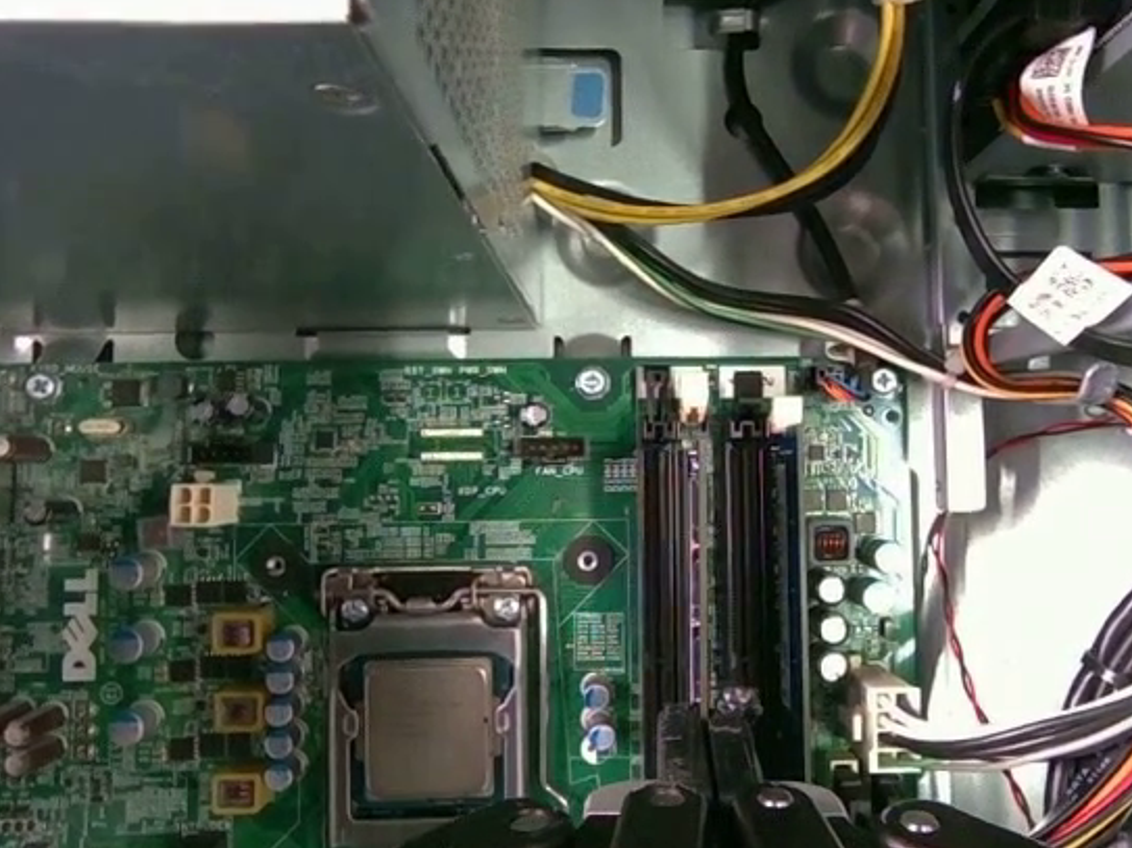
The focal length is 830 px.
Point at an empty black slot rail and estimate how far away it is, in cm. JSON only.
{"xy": [666, 574], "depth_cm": 20.0}
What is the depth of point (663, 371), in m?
0.203
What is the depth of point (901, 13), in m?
0.148
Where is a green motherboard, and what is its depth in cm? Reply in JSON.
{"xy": [428, 453], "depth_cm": 20.1}
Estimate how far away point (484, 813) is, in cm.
10.1
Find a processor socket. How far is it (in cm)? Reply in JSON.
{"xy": [430, 707], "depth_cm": 19.3}
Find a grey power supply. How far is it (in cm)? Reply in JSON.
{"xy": [199, 180], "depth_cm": 9.7}
